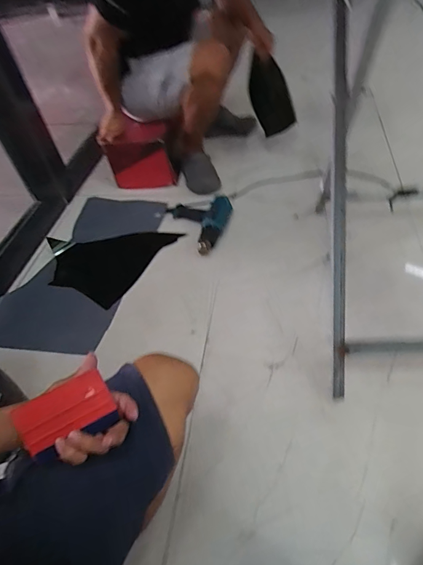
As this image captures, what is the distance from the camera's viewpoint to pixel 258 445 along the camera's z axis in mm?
773

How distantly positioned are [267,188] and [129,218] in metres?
0.511

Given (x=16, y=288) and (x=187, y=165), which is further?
(x=187, y=165)

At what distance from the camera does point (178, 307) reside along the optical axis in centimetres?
105.3

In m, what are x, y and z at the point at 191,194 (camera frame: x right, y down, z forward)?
(-0.068, -0.329, 1.393)

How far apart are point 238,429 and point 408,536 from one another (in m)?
0.355

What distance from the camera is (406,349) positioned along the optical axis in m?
0.767

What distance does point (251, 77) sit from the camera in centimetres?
141.2

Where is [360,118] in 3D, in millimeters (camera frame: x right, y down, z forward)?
(582, -639, 1381)

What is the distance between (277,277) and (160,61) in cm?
77.4

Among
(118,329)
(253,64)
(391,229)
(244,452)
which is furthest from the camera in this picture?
(253,64)

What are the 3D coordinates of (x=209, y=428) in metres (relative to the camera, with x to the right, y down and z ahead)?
(0.000, 0.308, 0.812)

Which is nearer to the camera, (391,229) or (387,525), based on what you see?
(387,525)

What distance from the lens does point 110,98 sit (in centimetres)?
129.1

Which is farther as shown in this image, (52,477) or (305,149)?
(305,149)

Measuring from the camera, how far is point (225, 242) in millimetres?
1194

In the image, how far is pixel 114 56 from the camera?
1.173m

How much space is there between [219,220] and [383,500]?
0.842 meters

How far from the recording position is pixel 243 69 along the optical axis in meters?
1.388

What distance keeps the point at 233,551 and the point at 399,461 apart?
34.5 cm

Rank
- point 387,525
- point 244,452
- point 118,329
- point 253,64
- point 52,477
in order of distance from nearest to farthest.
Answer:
point 52,477, point 387,525, point 244,452, point 118,329, point 253,64

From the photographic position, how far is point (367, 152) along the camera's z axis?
1408 mm

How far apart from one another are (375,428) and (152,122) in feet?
3.945
